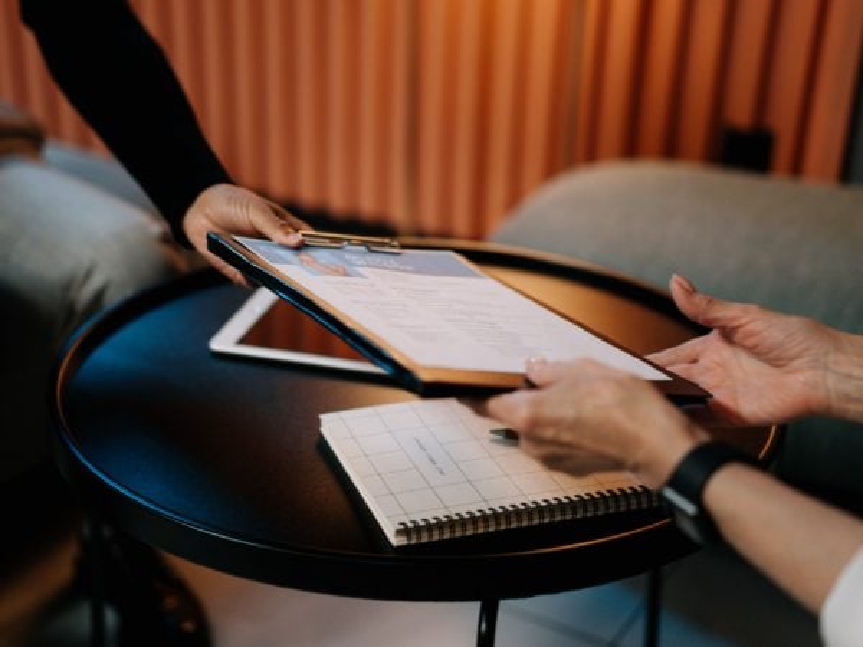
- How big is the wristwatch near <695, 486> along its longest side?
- 5.9 centimetres
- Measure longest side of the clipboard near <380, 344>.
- 34.0 centimetres
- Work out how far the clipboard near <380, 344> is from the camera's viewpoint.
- 89.1 centimetres
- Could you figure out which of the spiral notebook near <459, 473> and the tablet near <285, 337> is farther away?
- the tablet
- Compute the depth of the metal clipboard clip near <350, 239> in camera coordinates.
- 111.3 centimetres
